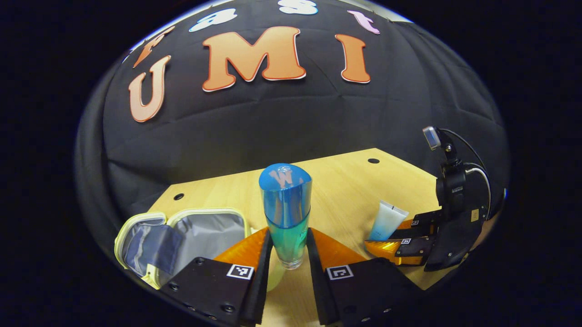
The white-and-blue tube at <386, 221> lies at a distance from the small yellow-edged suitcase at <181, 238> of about 17.7 inches.
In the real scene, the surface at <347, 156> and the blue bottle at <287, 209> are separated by 25.4 inches, point to point.
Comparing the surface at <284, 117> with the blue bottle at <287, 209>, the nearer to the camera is the blue bottle at <287, 209>.
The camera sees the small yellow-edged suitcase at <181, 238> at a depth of 9.9 inches.
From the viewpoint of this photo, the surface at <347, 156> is 26.3 inches away.
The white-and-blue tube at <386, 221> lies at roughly 6.6 inches from the camera.
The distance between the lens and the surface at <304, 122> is 22.3 inches.
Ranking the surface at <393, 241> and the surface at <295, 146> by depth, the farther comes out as the surface at <295, 146>.
